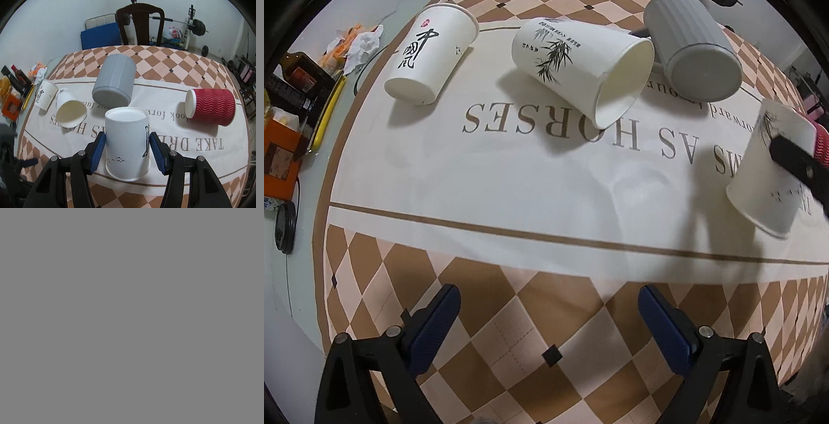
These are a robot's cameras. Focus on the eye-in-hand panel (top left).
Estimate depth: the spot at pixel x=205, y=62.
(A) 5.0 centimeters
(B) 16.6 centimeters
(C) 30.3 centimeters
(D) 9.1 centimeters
C
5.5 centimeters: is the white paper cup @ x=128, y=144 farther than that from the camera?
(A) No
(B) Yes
B
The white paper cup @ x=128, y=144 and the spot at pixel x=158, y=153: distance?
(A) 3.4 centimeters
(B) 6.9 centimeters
A
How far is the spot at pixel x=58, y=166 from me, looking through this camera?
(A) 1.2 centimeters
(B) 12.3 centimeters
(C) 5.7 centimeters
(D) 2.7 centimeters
C
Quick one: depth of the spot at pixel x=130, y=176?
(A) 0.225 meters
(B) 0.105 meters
B
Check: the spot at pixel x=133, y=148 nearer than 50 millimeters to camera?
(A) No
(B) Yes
A
